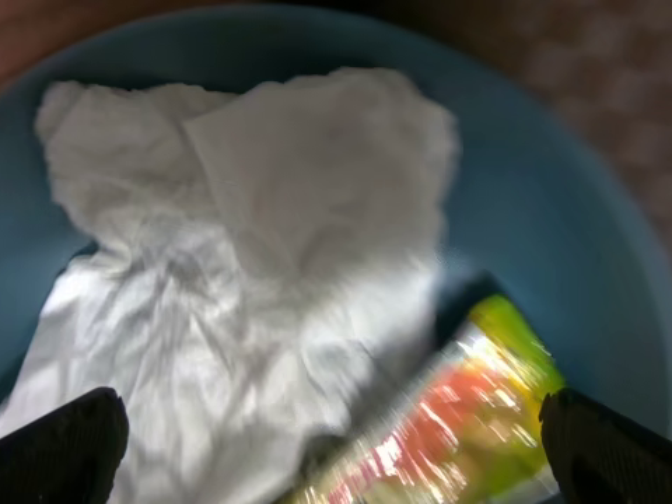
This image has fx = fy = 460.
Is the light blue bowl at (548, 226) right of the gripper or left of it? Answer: right
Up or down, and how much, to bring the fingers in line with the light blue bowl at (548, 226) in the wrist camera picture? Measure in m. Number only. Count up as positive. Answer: +0.03
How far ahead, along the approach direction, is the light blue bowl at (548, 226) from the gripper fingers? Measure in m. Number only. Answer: 0.03
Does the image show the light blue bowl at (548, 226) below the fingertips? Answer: no
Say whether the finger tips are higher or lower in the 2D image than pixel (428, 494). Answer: higher
